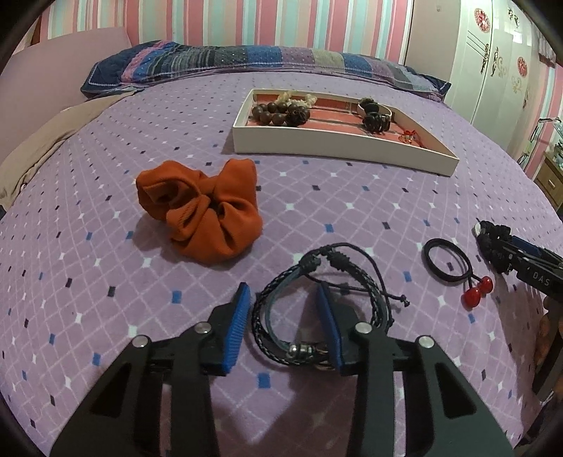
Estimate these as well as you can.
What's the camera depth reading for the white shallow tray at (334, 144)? 23.6 centimeters
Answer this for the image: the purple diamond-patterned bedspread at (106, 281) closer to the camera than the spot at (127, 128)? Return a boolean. True
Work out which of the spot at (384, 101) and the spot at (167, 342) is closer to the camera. The spot at (167, 342)
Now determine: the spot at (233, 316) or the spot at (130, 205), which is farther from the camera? The spot at (130, 205)
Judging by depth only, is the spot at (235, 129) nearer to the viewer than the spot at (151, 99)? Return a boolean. True
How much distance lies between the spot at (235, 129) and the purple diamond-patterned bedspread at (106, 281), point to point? 19.8 centimeters
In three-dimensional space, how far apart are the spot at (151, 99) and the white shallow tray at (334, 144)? 60.2 centimeters
